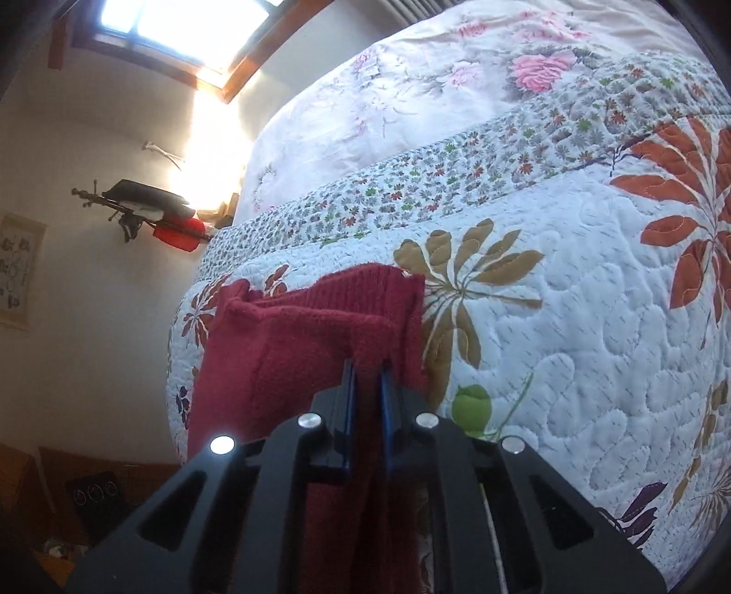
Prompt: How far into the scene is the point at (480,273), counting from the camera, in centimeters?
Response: 13.8 cm

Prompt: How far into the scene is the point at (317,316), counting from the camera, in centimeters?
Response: 15.1 cm

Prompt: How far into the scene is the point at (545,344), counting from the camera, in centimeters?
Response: 10.3 cm

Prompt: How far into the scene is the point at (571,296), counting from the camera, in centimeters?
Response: 10.0 cm

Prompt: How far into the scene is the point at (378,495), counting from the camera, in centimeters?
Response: 9.9 cm

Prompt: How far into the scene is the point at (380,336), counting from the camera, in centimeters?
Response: 12.7 cm

